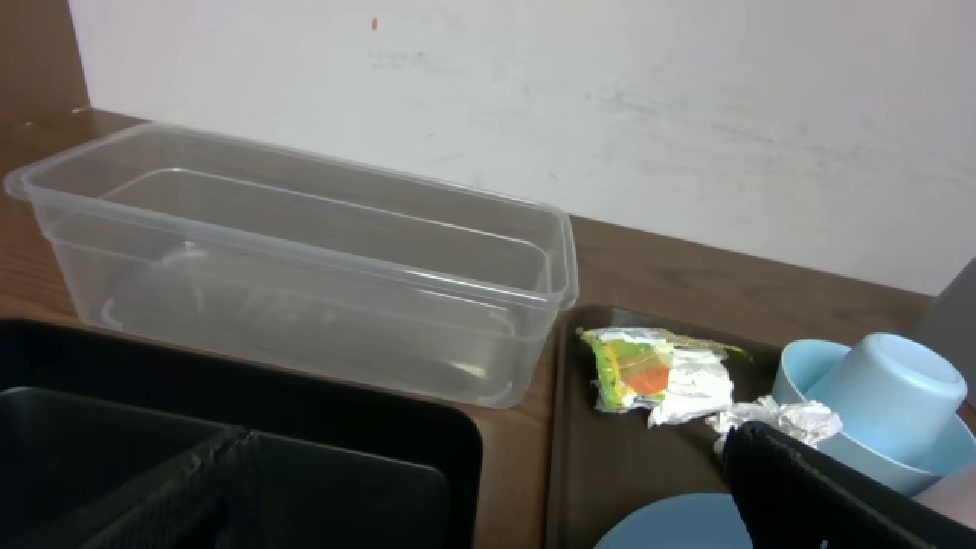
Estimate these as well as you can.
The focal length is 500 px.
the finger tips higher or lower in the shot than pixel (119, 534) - higher
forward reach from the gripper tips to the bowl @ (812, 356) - 23.3 cm
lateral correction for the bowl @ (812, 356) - right
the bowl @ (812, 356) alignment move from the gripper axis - right 23.9 cm and down 14.4 cm
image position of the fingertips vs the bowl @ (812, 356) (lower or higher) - lower
